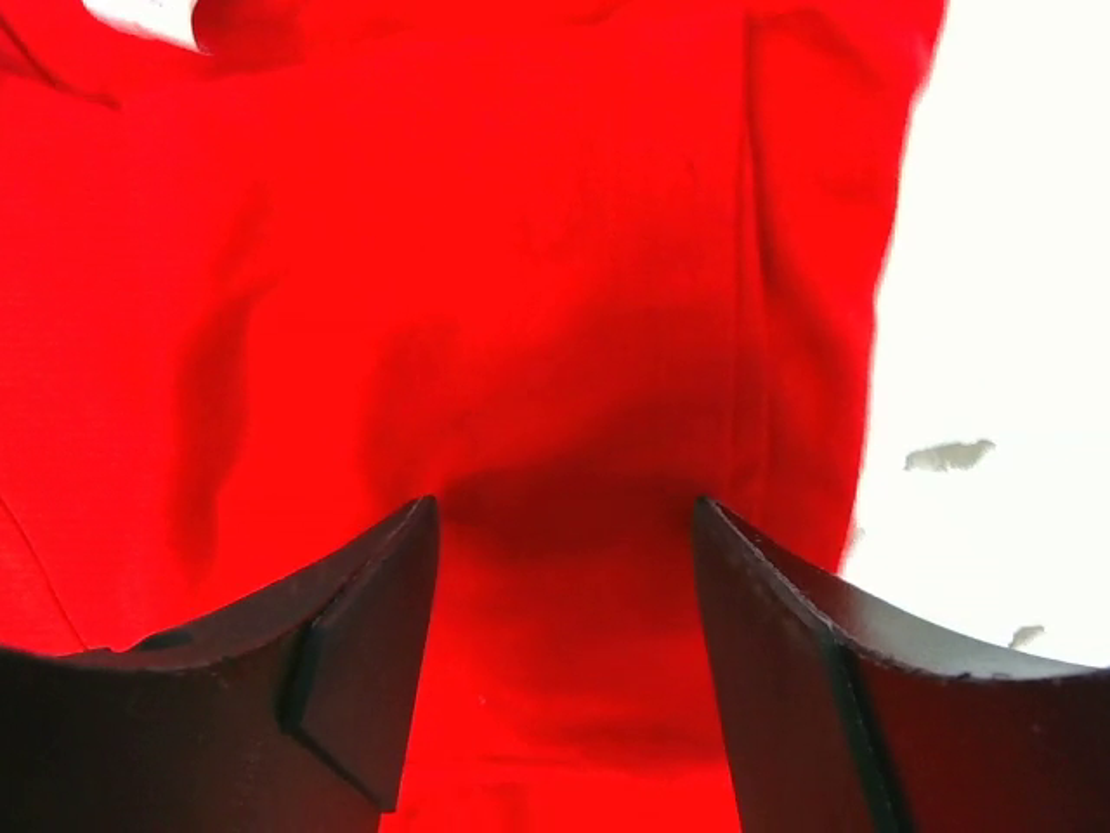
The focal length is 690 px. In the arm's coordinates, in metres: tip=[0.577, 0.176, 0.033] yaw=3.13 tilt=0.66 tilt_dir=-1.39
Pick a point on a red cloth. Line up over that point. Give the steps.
Red cloth: at (529, 264)
Where the gripper would land: (563, 507)
Offset right in the image ≈ -0.007 m
Offset up in the image ≈ 0.052 m
Image right, in the arm's axes = (cos(yaw), sin(yaw)) = (cos(3.13), sin(3.13)) = (-1.000, 0.012)
Image up, in the arm's axes = (-sin(yaw), cos(yaw)) = (-0.012, -1.000)
Move = offset right * image right + offset up * image up = -0.007 * (-1.000, 0.012) + 0.052 * (-0.012, -1.000) = (0.006, -0.052) m
Goal = tip + move = (0.577, 0.176) + (0.006, -0.052) = (0.583, 0.124) m
Distance to move = sqrt(0.006^2 + (-0.052)^2) = 0.052 m
Lined up before moving (within 0.02 m)? 0.052 >= 0.02, so no
